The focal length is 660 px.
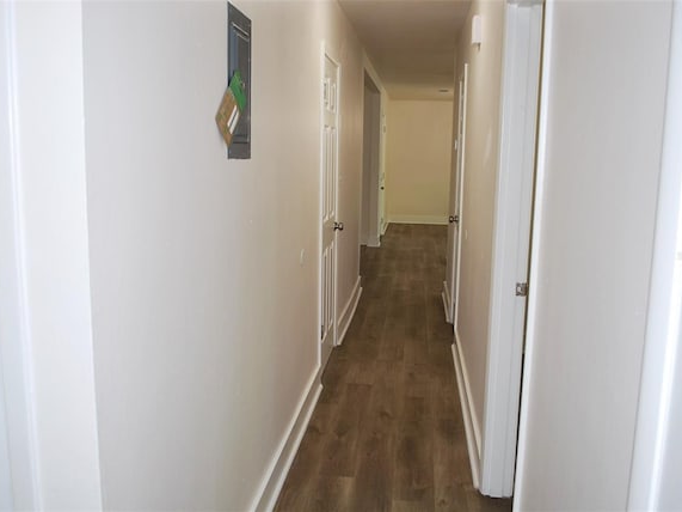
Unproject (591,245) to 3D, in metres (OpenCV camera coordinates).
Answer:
(0.51, -0.02, 1.34)

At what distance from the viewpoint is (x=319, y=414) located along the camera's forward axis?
12.3 feet

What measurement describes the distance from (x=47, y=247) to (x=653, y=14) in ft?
3.58

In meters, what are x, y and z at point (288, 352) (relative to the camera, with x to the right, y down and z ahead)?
(-0.25, 0.45, 3.10)

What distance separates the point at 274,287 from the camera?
2723 millimetres

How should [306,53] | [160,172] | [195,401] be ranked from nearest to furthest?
[160,172]
[195,401]
[306,53]

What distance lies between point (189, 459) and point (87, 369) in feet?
2.12

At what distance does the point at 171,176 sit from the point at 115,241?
0.32 meters

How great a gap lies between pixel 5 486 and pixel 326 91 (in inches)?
128

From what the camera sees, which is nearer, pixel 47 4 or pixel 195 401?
pixel 47 4

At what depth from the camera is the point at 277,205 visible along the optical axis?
9.03 feet

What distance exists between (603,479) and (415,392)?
9.62 ft

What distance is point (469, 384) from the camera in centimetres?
374

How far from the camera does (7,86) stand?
3.71ft

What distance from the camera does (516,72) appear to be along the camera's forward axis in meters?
2.57

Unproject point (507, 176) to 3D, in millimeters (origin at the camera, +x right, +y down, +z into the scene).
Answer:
(665, -318, 2634)

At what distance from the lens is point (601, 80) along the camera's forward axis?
4.28 feet

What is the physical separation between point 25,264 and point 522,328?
6.78 ft

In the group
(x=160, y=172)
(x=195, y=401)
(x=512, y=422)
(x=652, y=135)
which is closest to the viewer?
(x=652, y=135)

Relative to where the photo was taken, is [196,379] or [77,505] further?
[196,379]

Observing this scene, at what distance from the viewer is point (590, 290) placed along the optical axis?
1.35 meters

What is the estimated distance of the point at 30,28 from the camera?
1.12 metres

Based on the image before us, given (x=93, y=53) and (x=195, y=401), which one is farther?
(x=195, y=401)
